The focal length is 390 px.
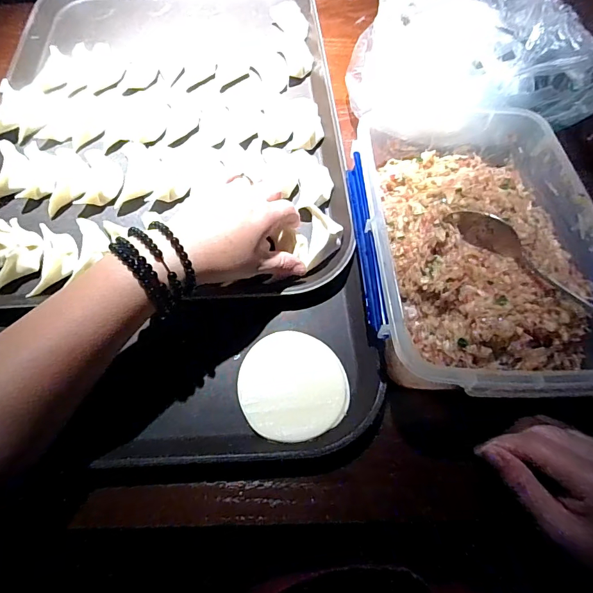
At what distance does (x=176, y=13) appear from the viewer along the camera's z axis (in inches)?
19.89

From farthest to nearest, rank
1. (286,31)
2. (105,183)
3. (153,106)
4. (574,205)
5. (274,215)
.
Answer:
(286,31) > (153,106) > (105,183) > (574,205) > (274,215)

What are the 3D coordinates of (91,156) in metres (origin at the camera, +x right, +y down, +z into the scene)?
(-0.217, -0.148, 0.388)

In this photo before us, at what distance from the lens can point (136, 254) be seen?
242 millimetres

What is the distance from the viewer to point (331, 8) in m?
0.571

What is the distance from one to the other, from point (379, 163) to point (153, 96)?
0.272 m

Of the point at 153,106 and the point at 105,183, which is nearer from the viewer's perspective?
the point at 105,183

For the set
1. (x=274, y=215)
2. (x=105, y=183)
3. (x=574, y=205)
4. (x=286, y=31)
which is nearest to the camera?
(x=274, y=215)

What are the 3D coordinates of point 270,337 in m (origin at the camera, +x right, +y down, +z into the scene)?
(-0.024, 0.034, 0.341)

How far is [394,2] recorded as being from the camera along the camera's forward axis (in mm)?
354

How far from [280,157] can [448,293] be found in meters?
0.214

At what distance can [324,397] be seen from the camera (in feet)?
1.052

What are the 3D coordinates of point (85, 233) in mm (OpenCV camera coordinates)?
(-198, -59, 350)

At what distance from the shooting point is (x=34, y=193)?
14.41 inches

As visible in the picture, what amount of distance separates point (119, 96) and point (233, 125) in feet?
0.468

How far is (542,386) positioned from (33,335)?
0.313m

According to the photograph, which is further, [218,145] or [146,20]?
[146,20]

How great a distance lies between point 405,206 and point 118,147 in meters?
0.300

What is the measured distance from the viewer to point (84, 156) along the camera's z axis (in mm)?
387

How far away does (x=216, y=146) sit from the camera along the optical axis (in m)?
0.400

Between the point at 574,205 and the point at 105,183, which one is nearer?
the point at 574,205

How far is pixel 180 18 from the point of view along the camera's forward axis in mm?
499

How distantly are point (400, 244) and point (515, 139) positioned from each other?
0.576 ft
